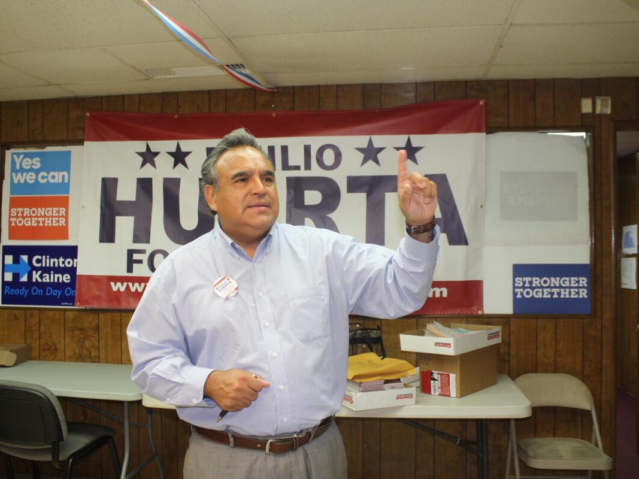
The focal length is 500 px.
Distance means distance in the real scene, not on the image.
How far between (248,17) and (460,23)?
1043 mm

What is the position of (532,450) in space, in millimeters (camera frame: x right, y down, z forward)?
(1212, 1204, 2865)

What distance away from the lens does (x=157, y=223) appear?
3451 millimetres

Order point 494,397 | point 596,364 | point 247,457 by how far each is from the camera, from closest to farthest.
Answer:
point 247,457 < point 494,397 < point 596,364

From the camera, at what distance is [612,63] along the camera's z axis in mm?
2993

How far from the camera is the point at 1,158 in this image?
146 inches

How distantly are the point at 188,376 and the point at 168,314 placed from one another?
21 cm

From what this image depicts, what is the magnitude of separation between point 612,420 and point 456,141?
202 centimetres

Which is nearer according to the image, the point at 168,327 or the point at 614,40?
the point at 168,327

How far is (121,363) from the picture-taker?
3.49m

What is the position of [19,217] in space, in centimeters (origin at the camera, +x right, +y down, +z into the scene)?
(-222, -17, 366)

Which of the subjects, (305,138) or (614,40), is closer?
(614,40)

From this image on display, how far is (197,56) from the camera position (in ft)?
9.50

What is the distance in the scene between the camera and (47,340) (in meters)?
3.60

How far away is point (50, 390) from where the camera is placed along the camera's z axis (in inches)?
101

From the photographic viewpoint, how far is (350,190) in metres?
3.34

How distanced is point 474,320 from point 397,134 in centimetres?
131

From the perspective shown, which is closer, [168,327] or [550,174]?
[168,327]

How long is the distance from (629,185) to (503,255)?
12.0 feet

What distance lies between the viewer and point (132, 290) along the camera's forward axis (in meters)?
3.45

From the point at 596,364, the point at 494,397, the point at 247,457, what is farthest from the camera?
the point at 596,364

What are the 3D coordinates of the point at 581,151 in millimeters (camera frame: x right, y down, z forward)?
(1694, -571, 3249)

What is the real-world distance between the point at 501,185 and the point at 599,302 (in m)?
0.96
